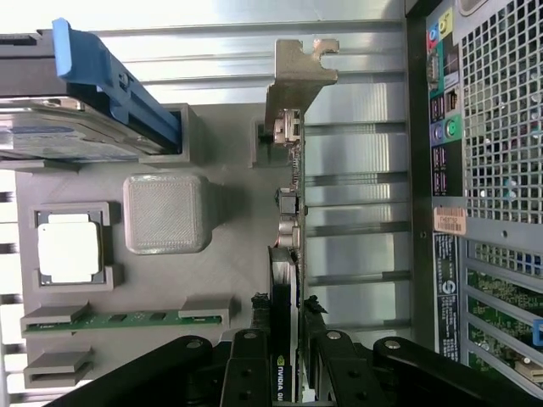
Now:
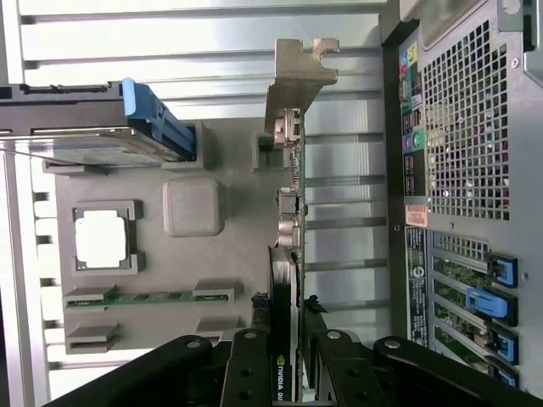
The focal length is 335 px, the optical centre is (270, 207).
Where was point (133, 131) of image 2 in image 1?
[80, 105]
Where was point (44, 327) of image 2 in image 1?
[4, 352]
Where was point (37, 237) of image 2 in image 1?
out of view
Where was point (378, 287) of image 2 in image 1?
[400, 304]
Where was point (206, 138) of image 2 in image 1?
[195, 127]
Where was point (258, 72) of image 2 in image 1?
[258, 50]
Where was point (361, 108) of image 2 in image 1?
[380, 93]
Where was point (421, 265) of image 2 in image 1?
[452, 279]
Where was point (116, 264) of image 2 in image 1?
[88, 279]
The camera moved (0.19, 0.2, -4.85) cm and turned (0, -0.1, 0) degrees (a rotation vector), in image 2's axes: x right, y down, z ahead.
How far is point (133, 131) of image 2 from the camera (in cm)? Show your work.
Same point in image 1: (80, 105)
Lens distortion: small
With the camera's turn undone = (80, 105) rotated by (0, 0.1, 0) degrees = (81, 105)
Shift in x = 81 - 133 = -52 px
Pixels from centre = 81 - 270 = -189 px
Depth = (focal length · move right - pixels from centre · move ahead) / shift = (335 · 0.19 - (-189) · (-4.85)) / (-52) = (63.65 - 916.65) / (-52) = -853 / (-52) = 16.4 cm
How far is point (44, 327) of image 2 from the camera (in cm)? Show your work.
Same point in image 1: (4, 352)
Lens distortion: small
With the camera's turn undone = (4, 352) rotated by (0, 0.1, 0) degrees = (5, 352)
Shift in x = 5 - 44 = -39 px
Pixels from centre = 5 - 270 = -265 px
Depth = (focal length · move right - pixels from centre · move ahead) / shift = (335 · 0.19 - (-265) · (-4.85)) / (-39) = (63.65 - 1285.25) / (-39) = -1221.6 / (-39) = 31.3 cm
